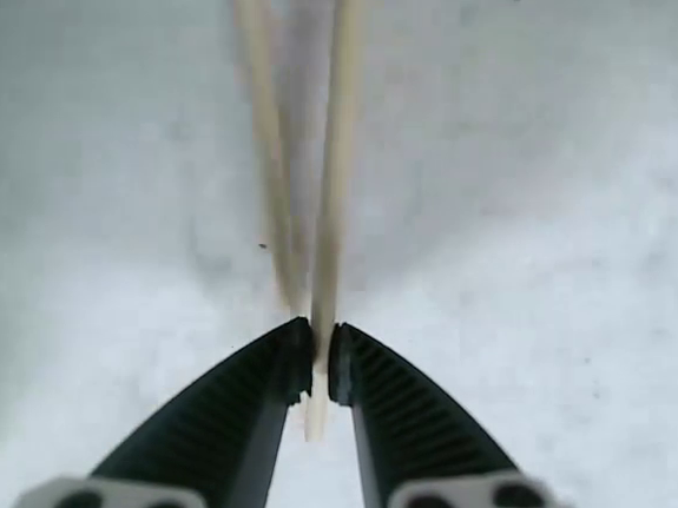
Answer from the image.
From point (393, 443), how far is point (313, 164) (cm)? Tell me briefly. Roughly 7.5cm.
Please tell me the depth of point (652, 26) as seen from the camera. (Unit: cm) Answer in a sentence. It's about 12.3cm away.
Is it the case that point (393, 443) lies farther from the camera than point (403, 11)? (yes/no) No
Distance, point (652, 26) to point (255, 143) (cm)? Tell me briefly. approx 9.9cm
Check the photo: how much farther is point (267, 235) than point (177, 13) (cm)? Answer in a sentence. Point (267, 235) is farther by 2.4cm.
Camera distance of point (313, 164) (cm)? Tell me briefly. About 14.0cm.
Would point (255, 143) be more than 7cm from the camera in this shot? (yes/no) Yes
